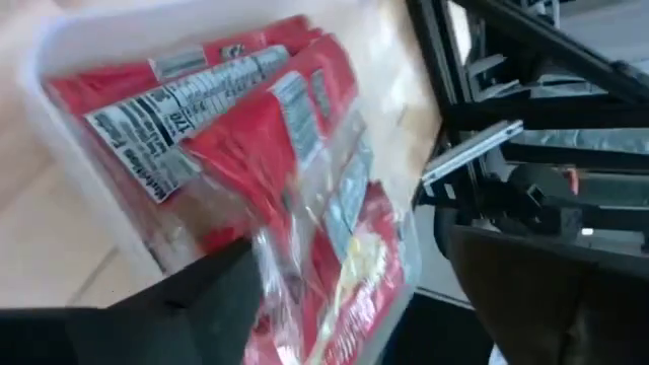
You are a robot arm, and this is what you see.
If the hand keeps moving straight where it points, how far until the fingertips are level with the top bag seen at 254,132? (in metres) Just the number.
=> 0.044
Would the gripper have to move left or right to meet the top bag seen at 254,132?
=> left
